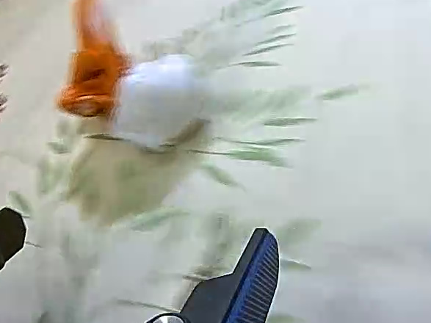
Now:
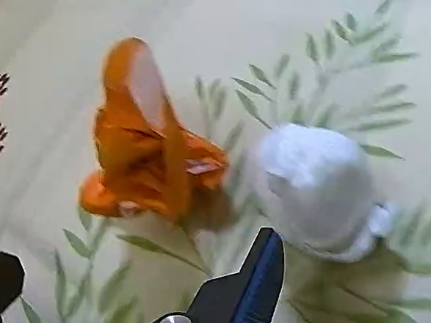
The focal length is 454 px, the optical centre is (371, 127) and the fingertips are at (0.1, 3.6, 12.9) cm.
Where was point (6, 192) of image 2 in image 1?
[7, 134]
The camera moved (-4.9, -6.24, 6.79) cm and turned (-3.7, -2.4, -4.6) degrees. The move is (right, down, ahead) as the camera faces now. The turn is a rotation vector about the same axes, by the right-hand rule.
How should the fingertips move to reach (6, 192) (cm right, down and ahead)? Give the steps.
Match in image 1: (7, 134)
Lens distortion: too large to triangulate
Depth ≈ 17.5 cm
Right of the camera ≈ -18.7 cm
Down from the camera ≈ 3.4 cm
Offset = (right, down, depth) - fingertips = (-18.7, 3.4, 17.5) - (0.1, 3.6, 12.9) = (-18.8, -0.2, 4.6) cm
Between the fingers? no
